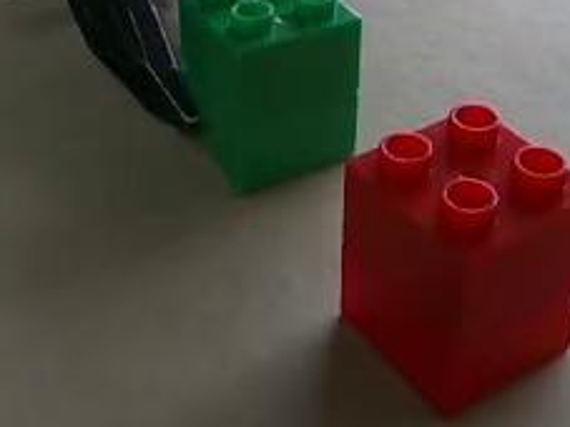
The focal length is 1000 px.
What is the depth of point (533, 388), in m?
0.172
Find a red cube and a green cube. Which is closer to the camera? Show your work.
Red cube: at (468, 219), depth ≈ 15.1 cm
Green cube: at (267, 41), depth ≈ 20.8 cm
Compare the depths: 15.1 < 20.8
Closer to the camera: red cube
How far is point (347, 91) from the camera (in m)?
0.220
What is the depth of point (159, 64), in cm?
24.1
